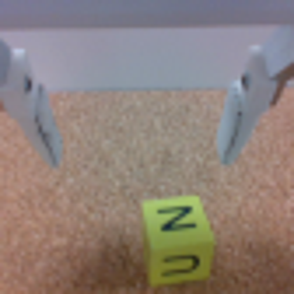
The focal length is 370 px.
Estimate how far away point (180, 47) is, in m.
0.370
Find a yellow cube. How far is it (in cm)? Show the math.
Location: (180, 239)
Opposite edges: (145, 241), (211, 241)
Size in the image = 211 - 145 = 66 px
Physical size: about 3.4 cm
Distance from the camera = focal length * physical size / size in the image = 370 * 3.4 / 66 = 19.1 cm
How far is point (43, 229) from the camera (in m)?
0.236
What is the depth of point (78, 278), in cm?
20.9
